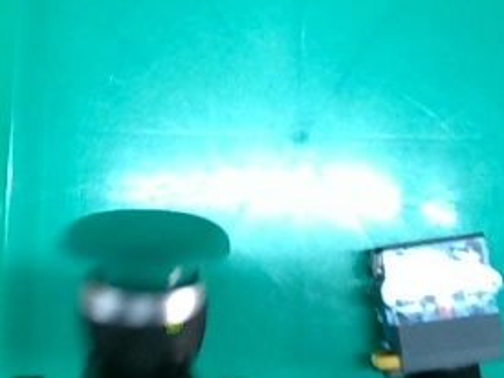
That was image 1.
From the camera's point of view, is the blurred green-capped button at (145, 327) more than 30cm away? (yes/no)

no

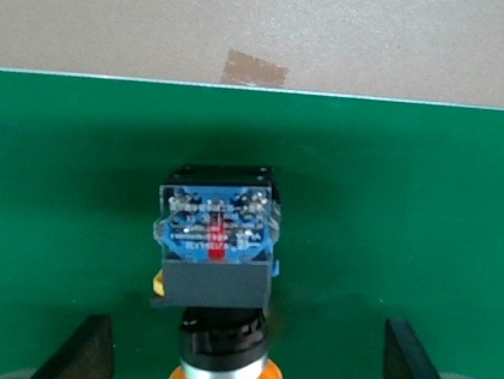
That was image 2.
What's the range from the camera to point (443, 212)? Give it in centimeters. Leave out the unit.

15.7

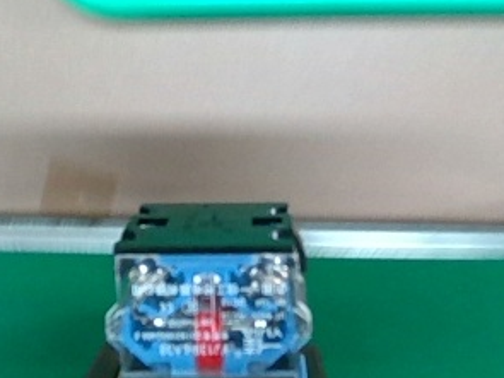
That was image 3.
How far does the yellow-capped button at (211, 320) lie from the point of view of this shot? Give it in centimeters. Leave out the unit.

13.1

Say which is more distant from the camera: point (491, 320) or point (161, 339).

point (491, 320)

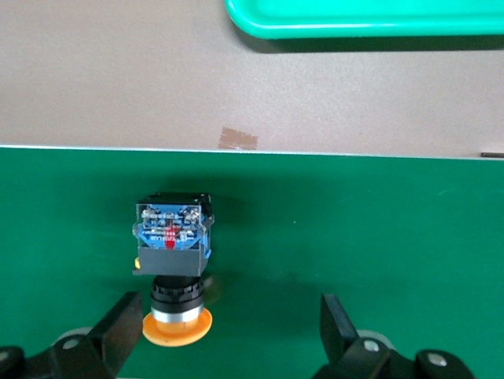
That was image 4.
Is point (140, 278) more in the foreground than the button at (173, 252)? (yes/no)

no

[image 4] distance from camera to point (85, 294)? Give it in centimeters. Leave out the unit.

18.6

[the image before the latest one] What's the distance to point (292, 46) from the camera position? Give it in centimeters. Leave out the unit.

26.9

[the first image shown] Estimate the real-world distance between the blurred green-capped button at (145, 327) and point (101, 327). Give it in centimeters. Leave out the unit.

1.1

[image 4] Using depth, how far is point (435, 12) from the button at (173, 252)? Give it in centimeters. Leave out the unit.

24.1

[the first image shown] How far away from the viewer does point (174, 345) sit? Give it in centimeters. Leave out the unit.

16.8

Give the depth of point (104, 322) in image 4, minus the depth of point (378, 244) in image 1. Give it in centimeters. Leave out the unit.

-13.7

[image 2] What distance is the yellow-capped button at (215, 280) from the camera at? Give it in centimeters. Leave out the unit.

13.6

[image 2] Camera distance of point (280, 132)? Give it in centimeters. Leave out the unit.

15.5

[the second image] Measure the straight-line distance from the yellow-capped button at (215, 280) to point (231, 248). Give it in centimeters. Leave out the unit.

1.0

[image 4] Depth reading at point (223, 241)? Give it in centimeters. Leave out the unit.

17.8

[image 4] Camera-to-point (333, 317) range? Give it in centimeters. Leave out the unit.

12.4

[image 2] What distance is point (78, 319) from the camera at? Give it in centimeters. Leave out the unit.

17.5

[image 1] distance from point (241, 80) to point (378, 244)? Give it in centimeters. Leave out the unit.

7.7

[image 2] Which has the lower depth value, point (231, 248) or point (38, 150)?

point (231, 248)

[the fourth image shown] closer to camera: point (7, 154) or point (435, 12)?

point (7, 154)

